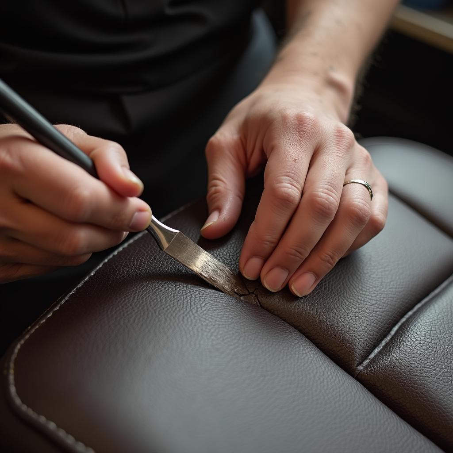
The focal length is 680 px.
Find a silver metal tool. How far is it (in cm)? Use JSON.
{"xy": [197, 259], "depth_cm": 42.7}
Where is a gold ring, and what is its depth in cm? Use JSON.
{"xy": [362, 184], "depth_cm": 46.4}
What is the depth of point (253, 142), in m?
0.488
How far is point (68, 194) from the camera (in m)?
0.369
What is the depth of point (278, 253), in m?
0.438
